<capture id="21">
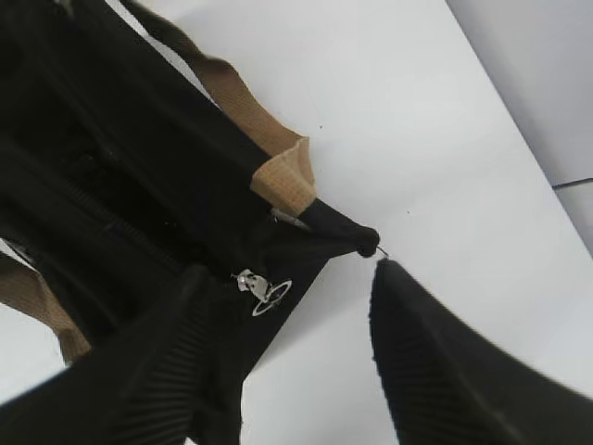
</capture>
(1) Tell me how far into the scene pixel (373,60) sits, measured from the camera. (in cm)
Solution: 37.8cm.
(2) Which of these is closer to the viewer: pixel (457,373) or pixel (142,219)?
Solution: Pixel (457,373).
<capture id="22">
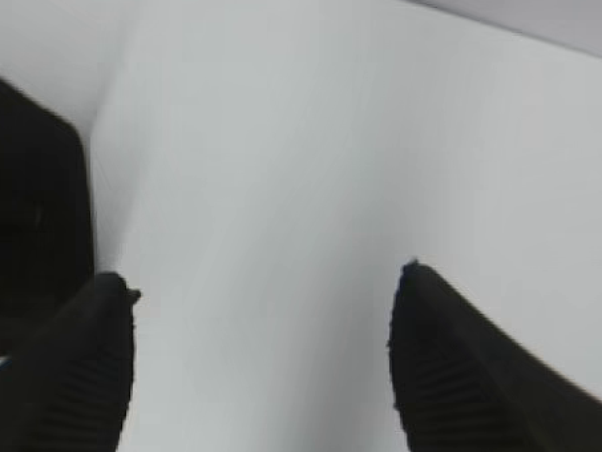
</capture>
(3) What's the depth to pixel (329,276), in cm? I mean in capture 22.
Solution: 46.8cm.
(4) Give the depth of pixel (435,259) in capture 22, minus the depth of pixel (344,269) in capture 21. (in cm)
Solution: 10.6cm.
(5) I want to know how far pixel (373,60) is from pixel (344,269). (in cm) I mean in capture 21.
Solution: 17.4cm.
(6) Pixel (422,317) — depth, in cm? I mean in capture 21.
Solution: 8.9cm.
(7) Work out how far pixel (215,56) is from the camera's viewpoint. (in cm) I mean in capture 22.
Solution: 47.7cm.
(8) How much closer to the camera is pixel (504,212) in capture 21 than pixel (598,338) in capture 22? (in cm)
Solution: 9.9cm.
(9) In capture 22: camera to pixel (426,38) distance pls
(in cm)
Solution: 49.2cm.
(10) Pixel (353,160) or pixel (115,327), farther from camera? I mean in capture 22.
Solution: Pixel (353,160).
